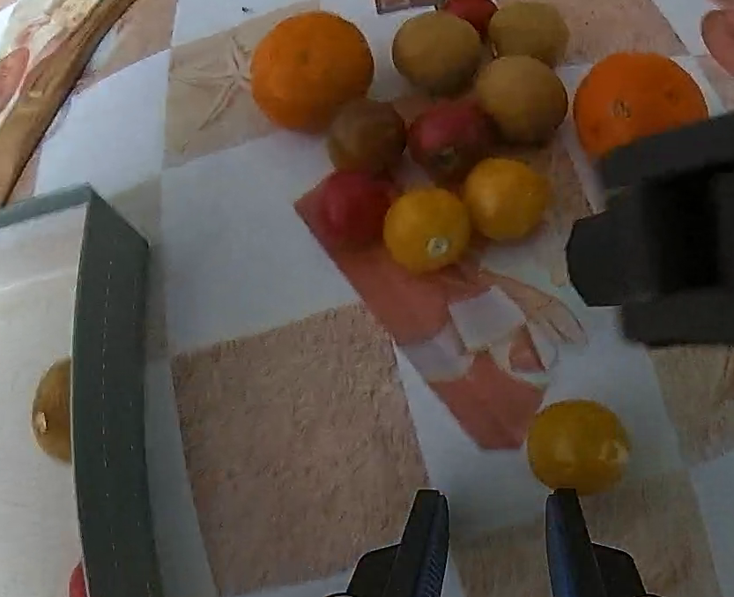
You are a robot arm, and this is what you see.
What distance is the point at (144,263) from the camera at?
a) 29.1 centimeters
b) 4.7 centimeters
c) 15.9 centimeters
d) 8.7 centimeters
c
Check: the point at (499,508) nearer than 7 centimeters to camera?
a) No
b) Yes
a
what is distance between the point at (144,263) and the point at (411,365)
a) 32.1 centimeters
b) 8.9 centimeters
c) 16.9 centimeters
d) 4.7 centimeters
b
What's the depth to the point at (319,178)?
a) 16.2 centimeters
b) 32.2 centimeters
a
